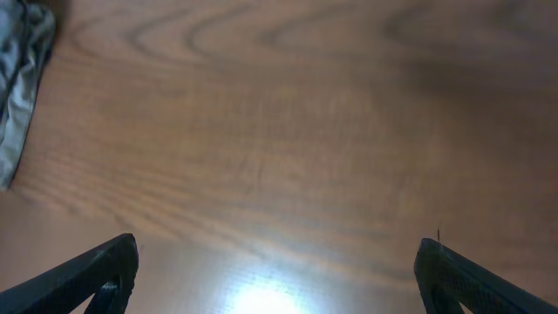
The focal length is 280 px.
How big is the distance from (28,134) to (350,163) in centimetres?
46.2

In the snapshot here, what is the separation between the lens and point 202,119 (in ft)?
1.10

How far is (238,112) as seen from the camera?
1.065ft

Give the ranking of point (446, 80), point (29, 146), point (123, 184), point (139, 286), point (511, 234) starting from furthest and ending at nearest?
point (29, 146) > point (123, 184) > point (139, 286) > point (446, 80) > point (511, 234)

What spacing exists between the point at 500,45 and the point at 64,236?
543mm

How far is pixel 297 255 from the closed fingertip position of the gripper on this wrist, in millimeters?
202

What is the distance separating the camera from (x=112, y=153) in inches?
14.44

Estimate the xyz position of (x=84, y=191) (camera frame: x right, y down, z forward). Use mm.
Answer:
(-255, 47, 372)

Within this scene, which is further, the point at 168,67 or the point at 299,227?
the point at 168,67

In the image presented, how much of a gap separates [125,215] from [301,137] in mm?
237

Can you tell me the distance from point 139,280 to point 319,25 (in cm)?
35.7

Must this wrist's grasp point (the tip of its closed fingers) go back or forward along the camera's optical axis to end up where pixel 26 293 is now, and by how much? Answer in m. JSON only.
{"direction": "back", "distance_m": 0.037}

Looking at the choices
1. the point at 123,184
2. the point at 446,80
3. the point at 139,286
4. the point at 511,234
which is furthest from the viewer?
the point at 123,184

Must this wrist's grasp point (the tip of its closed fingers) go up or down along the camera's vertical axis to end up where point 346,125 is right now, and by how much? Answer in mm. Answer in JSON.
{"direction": "up", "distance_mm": 66}

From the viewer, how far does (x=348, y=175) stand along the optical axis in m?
0.28

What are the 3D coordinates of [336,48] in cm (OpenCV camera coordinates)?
(6.5, -11.5, 30.2)

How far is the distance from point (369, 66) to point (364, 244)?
178mm

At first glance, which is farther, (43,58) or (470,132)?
(43,58)

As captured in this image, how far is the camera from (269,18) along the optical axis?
329 millimetres

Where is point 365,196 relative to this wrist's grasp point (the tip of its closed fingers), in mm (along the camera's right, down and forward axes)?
(87, 5, 179)

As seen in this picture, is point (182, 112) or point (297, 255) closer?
point (297, 255)

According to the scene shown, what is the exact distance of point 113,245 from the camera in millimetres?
83

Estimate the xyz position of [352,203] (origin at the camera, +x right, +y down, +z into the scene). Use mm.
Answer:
(75, 47, 277)

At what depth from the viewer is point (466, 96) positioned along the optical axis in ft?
0.86

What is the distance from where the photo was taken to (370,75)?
0.29 m

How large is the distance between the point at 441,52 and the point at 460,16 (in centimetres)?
4.0

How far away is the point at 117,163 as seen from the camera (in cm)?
36.3
